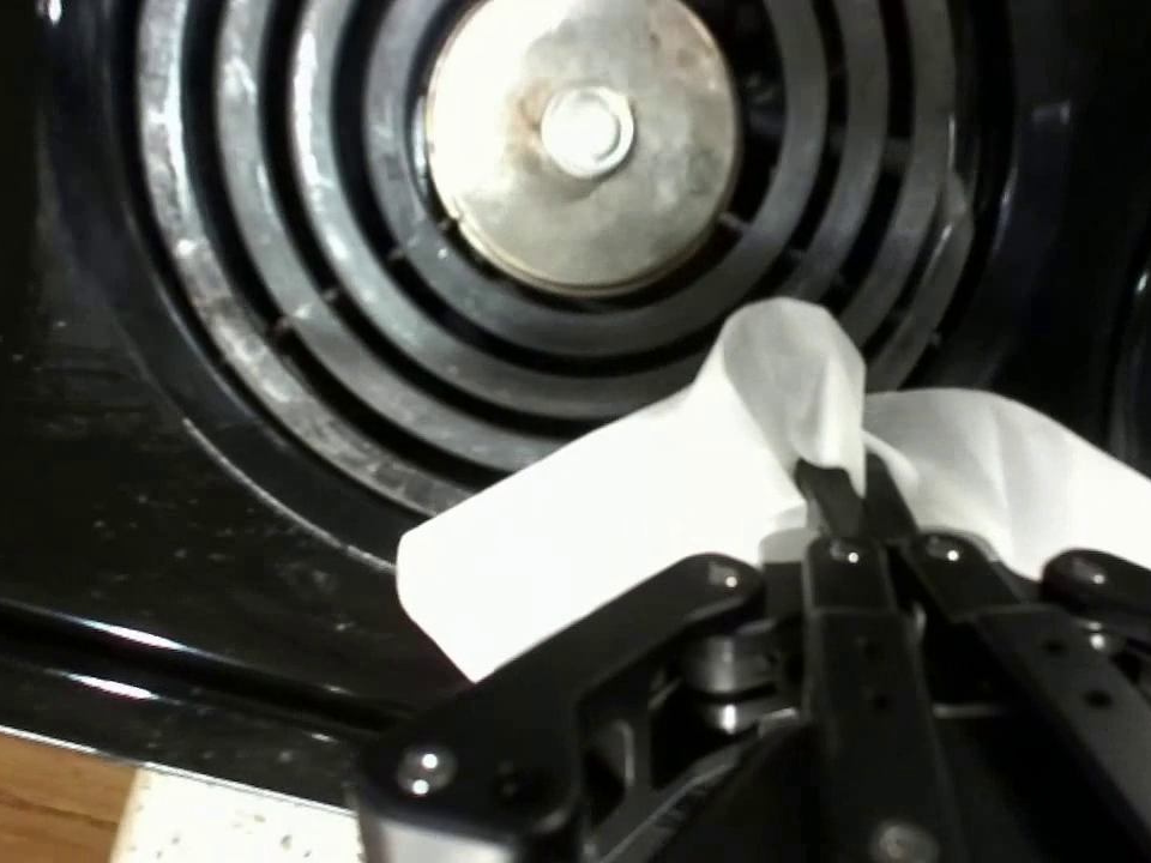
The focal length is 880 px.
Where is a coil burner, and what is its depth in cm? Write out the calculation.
Pixel: (566, 264)
Opposite edges: (425, 149), (741, 149)
Size in the image = 741 - 425 = 316 px
True size ≈ 5.6 cm
Depth = focal length × true size / size in the image = 880 × 5.6 / 316 = 15.6 cm
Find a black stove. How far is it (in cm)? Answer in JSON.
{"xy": [16, 504], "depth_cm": 16.6}
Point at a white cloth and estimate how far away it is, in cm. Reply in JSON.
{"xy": [590, 541], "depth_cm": 17.0}
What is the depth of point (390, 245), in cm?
15.7
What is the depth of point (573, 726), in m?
0.092
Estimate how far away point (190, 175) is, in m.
0.149
